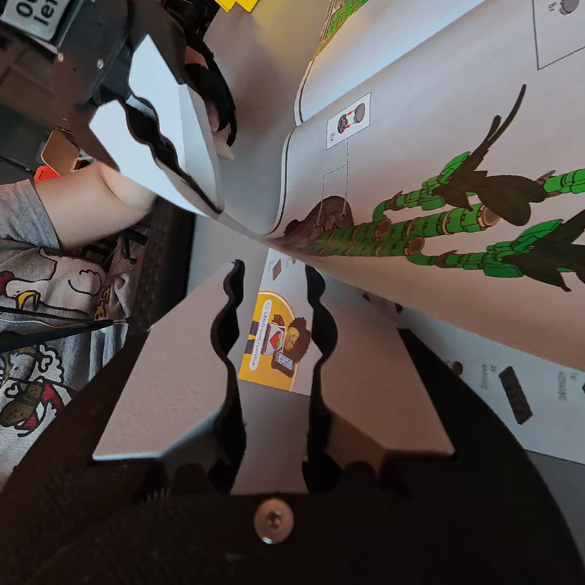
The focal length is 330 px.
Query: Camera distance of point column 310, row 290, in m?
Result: Around 0.127 m.
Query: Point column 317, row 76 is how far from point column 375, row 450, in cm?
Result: Around 27.3 cm.
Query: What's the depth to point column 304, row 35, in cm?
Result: Around 30.9 cm.
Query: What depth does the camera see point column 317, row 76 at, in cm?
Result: Around 25.4 cm.
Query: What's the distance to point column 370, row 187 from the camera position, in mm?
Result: Around 178 mm.
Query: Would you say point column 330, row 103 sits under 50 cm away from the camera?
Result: Yep.
